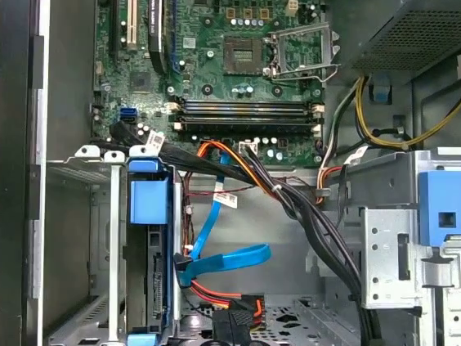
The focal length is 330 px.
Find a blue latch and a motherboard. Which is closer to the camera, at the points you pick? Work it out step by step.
Blue latch: pixel (443, 208), depth ≈ 19.1 cm
Motherboard: pixel (219, 74), depth ≈ 34.6 cm
Depths: 19.1 < 34.6
Closer to the camera: blue latch
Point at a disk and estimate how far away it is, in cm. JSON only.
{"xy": [153, 278], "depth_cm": 20.2}
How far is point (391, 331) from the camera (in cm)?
22.4
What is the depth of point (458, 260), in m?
0.199
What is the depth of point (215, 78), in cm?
34.6
